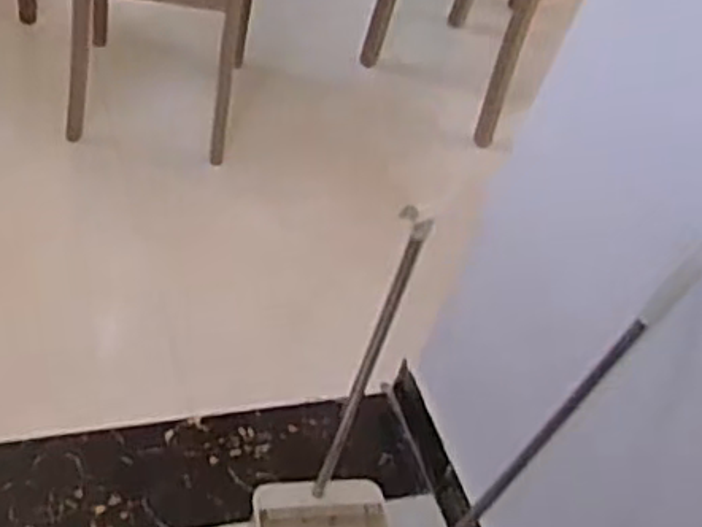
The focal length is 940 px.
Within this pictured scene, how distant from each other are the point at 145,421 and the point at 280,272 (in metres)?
0.564

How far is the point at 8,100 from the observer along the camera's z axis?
2228mm

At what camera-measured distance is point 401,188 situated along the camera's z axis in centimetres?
225.1

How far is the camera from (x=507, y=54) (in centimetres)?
220.1

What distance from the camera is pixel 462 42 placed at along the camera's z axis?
235.8 centimetres

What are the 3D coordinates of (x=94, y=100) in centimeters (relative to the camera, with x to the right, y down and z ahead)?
(-56.2, -35.7, 206.5)

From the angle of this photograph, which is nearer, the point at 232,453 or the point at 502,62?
the point at 232,453

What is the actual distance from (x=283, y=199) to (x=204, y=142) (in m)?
0.212

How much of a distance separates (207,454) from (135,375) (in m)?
0.235

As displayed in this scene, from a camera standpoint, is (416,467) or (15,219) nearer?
(416,467)

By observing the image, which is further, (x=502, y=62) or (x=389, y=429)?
(x=502, y=62)

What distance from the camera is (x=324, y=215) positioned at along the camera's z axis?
2130 mm

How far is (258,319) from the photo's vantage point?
190.0 cm

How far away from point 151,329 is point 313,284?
389 mm

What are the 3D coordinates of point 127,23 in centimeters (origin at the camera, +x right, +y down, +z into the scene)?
(-50.5, -53.7, 215.8)

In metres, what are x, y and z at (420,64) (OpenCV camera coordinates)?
(0.153, -0.469, 2.437)

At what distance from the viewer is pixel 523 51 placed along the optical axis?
214.8 centimetres

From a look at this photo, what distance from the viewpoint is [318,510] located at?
1.478 meters

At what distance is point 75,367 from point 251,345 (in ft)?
1.200

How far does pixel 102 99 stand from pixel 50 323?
63.3cm

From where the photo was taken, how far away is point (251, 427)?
5.332 feet
